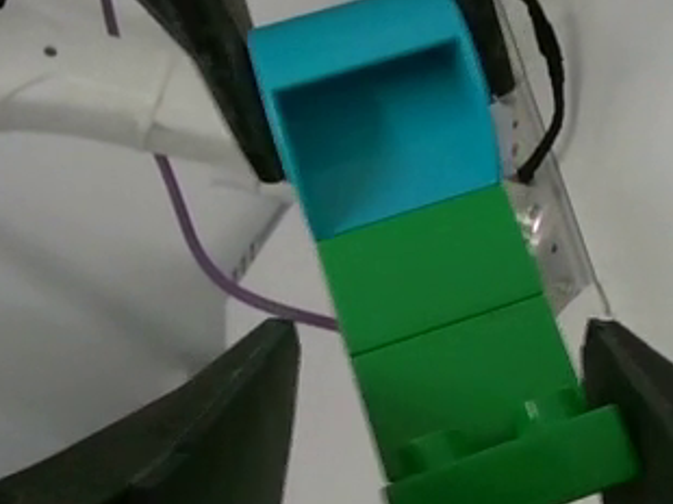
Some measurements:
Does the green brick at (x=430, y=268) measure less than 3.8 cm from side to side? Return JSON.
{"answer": true}
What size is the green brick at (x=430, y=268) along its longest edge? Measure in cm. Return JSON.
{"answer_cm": 2.9}
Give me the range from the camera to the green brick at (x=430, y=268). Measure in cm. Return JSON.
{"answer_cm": 12.6}
